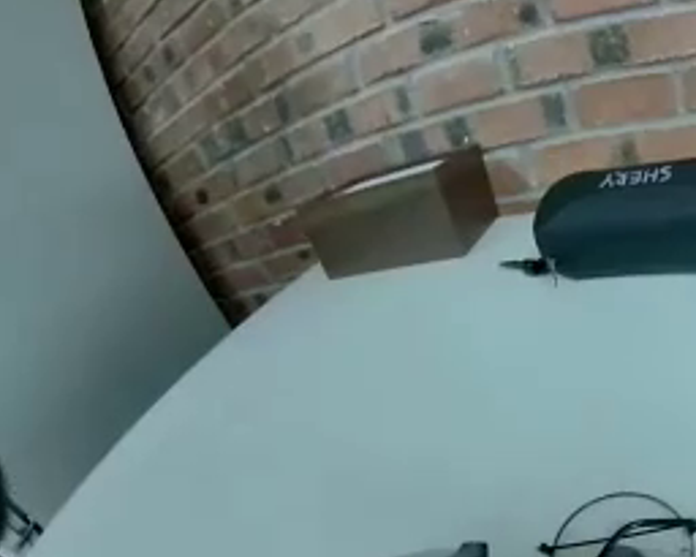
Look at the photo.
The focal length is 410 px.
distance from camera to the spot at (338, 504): 207 mm
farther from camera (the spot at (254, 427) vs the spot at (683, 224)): the spot at (254, 427)
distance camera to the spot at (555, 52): 384 mm
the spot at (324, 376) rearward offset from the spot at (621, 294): 101 mm
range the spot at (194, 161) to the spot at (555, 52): 648 mm
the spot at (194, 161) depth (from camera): 815 mm
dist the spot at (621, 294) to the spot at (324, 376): 236 mm
